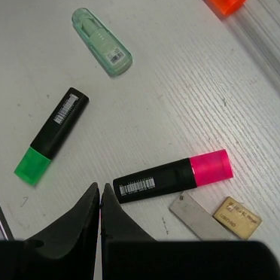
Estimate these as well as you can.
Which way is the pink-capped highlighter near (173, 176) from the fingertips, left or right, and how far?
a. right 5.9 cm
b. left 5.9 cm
a
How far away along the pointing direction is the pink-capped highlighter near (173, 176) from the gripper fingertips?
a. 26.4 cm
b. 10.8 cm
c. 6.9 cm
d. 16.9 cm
c
